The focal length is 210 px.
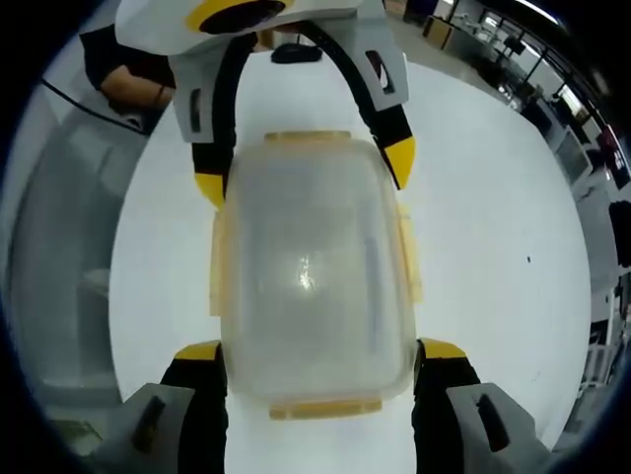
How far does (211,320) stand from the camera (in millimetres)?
160

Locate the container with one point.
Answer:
(311, 267)

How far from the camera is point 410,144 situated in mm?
108

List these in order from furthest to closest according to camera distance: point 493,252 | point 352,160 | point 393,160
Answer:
point 493,252, point 352,160, point 393,160

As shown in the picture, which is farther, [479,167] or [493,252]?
[479,167]

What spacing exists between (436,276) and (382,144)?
0.142m

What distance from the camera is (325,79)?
271 mm

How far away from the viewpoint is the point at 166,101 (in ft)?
0.844

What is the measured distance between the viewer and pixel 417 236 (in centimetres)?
19.3

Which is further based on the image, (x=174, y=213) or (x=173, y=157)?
(x=173, y=157)

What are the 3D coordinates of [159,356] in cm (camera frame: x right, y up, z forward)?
(-16.3, -11.8, 14.2)

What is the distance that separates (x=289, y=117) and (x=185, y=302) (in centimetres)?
24.7

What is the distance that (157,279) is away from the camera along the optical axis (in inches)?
6.52

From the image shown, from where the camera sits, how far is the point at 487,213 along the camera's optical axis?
210 mm

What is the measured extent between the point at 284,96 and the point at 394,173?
0.234 metres

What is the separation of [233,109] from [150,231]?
0.570ft

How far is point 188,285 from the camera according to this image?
0.167m

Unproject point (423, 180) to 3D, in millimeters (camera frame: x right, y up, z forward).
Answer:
(123, 72, 215)
